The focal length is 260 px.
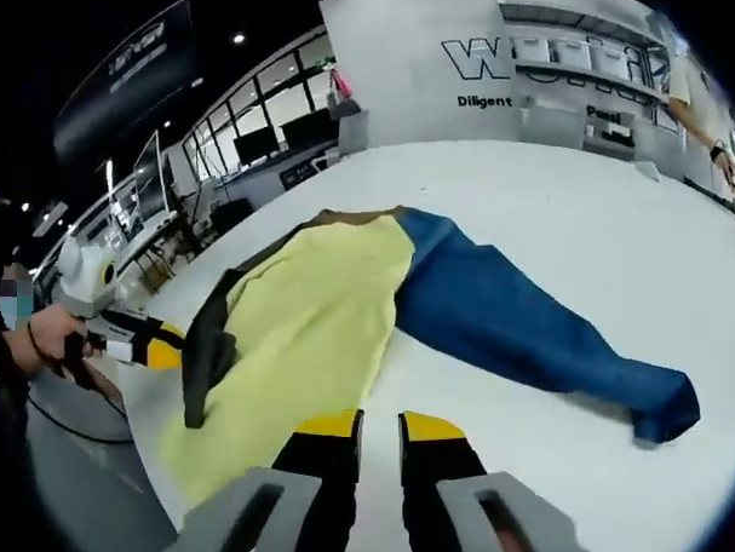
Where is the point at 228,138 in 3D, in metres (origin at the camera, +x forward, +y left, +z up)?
(4.191, 2.900, 2.915)

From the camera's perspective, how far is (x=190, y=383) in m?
0.17

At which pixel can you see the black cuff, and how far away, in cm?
(204, 366), 17.4 cm

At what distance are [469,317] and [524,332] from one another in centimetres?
4.6

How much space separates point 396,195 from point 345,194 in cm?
13.9

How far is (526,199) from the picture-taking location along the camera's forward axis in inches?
13.41

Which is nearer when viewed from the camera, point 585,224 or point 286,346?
point 286,346

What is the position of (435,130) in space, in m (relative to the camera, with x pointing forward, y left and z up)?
(2.236, -0.670, 1.501)

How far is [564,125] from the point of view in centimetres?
109.3

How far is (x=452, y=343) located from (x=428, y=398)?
47 mm

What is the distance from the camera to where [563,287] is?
186 mm

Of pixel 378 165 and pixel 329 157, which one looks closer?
pixel 378 165

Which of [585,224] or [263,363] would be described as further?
[585,224]

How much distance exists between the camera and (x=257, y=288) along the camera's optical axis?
0.30 meters

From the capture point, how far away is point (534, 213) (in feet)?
0.98

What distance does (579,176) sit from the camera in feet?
1.30

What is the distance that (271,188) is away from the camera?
6.811ft

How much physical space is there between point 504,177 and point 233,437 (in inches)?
22.72

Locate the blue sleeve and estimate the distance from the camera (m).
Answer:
[518, 325], 0.167 m
